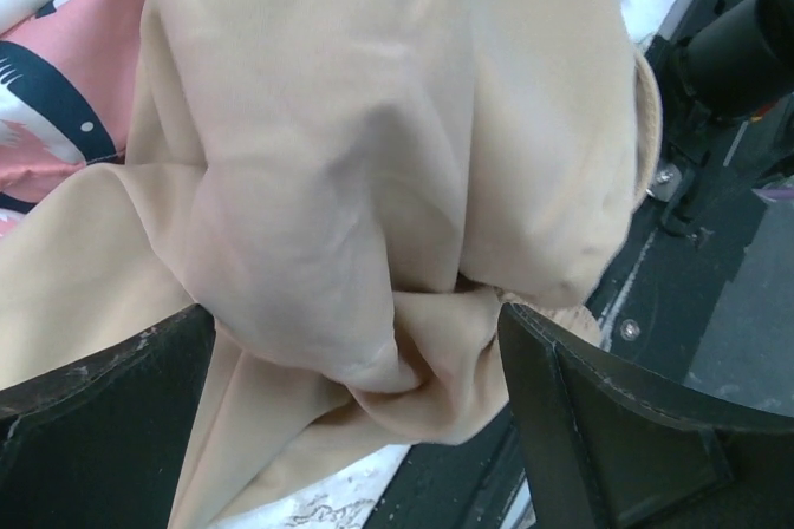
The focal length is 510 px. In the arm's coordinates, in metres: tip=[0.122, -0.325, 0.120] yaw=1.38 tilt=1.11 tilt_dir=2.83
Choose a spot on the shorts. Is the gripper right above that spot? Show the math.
Shorts: pixel (350, 200)
Spot straight below the gripper: (358, 316)
Error right in the picture ≈ -0.009 m
Error up in the picture ≈ 0.024 m
Picture right, in the arm's axes = (cos(yaw), sin(yaw)) = (cos(1.38), sin(1.38)) = (0.190, 0.982)
Picture up, in the arm's axes = (-sin(yaw), cos(yaw)) = (-0.982, 0.190)
Move = error right × picture right + error up × picture up = -0.009 × (0.190, 0.982) + 0.024 × (-0.982, 0.190) = (-0.025, -0.004) m
New position = tip + move = (0.122, -0.325) + (-0.025, -0.004) = (0.097, -0.329) m
Length of the move = √((-0.025)² + (-0.004)²) = 0.025 m
Lined up (within 0.02 m)? 0.025 ≥ 0.02, so no
